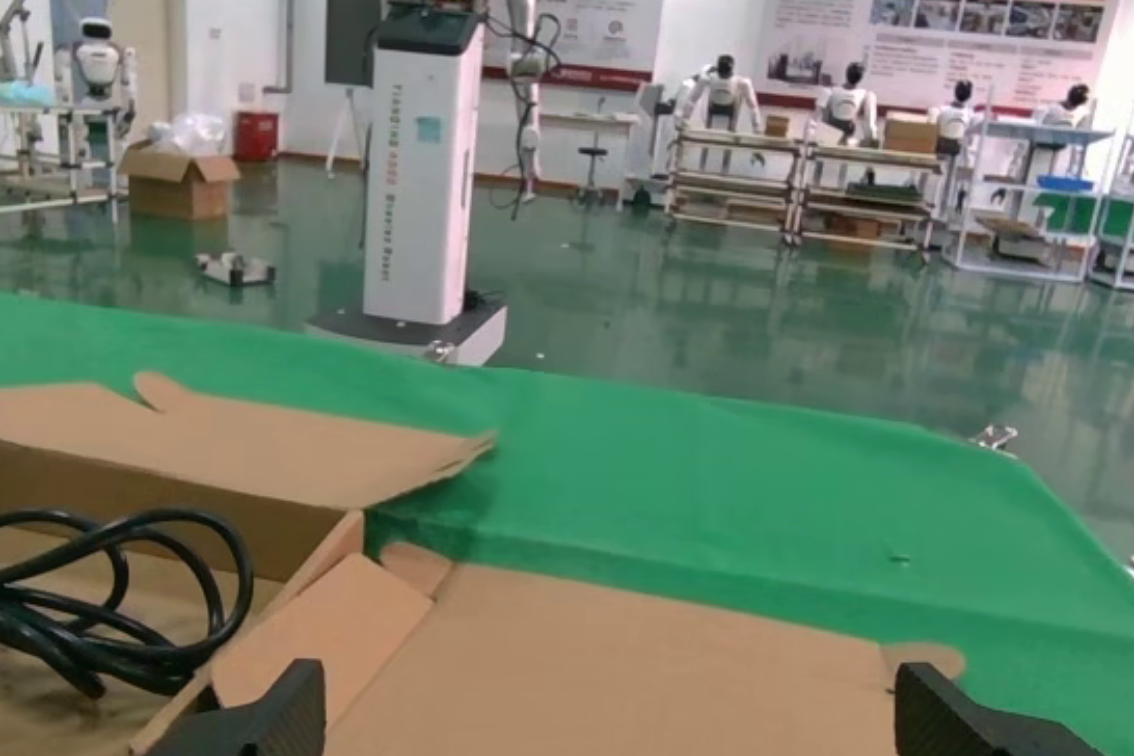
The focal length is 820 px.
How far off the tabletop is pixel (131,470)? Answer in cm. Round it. roughly 5 cm
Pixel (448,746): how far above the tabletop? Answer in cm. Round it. roughly 3 cm
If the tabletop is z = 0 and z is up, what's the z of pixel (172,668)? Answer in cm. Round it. roughly 2 cm
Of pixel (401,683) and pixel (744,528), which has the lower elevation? pixel (744,528)
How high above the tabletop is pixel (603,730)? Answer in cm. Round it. roughly 2 cm
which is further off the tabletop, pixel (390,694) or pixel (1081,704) pixel (390,694)
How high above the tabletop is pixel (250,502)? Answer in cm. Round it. roughly 5 cm
